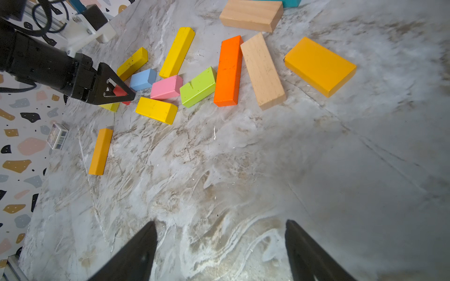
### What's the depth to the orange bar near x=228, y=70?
205 millimetres.

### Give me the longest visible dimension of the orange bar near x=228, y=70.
91 millimetres.

